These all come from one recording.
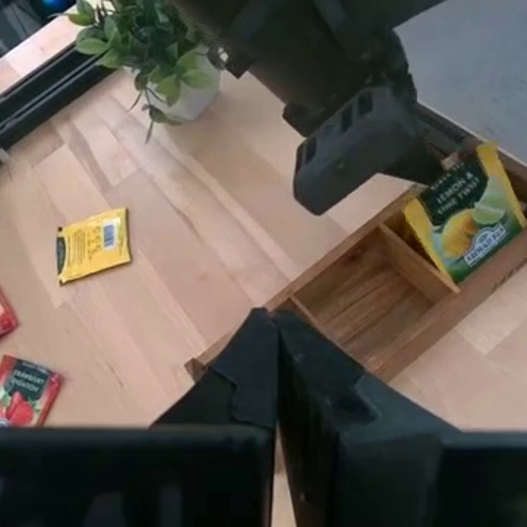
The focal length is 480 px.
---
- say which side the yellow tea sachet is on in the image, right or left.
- left
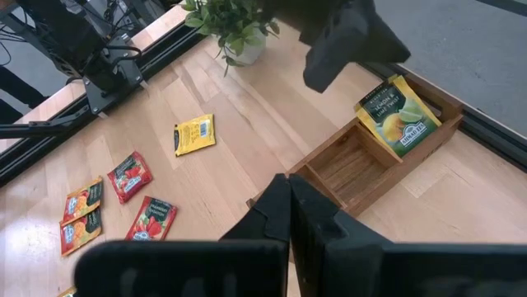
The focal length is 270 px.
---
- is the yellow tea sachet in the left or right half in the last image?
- right
